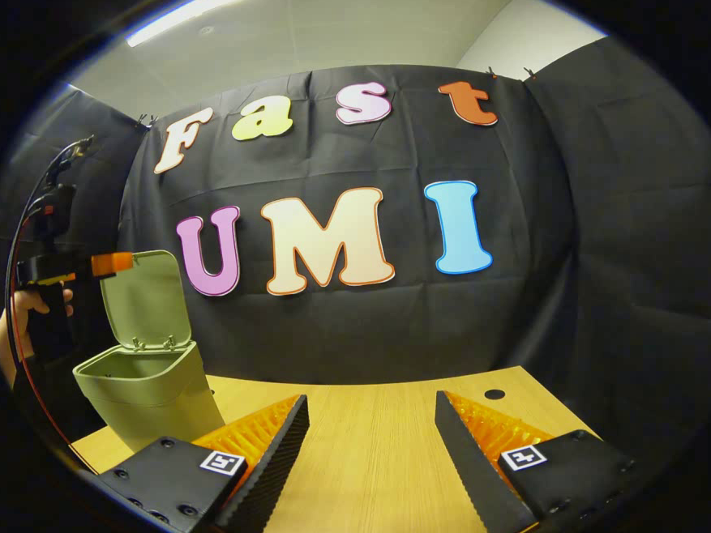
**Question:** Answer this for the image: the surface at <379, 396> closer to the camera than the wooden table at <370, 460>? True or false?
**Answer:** False

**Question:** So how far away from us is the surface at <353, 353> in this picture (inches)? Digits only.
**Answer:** 29.6

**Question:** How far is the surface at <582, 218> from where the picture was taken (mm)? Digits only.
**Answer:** 655

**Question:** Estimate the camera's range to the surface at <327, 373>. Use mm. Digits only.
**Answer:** 761

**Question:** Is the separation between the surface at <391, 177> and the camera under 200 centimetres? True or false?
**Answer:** True

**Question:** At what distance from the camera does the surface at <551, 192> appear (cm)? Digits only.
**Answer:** 70.2

